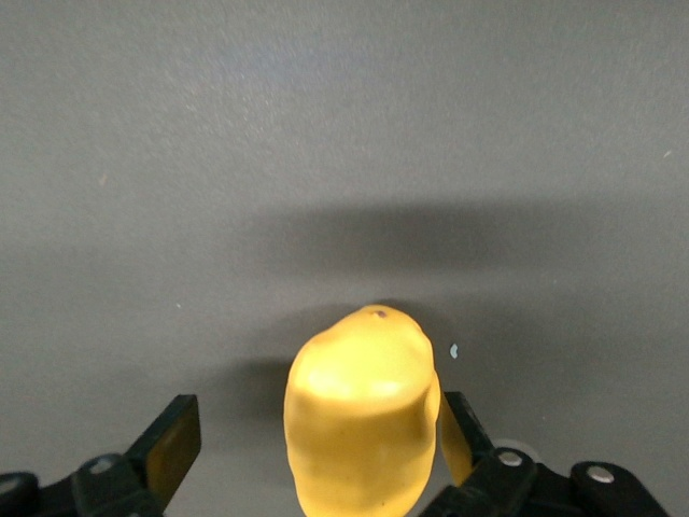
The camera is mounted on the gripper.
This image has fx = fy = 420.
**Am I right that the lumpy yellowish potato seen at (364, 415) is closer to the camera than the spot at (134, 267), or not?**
yes

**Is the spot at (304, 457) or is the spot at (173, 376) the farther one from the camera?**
the spot at (173, 376)

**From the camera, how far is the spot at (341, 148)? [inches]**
Looks like 6.5 inches.

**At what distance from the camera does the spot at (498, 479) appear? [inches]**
The depth is 3.9 inches.

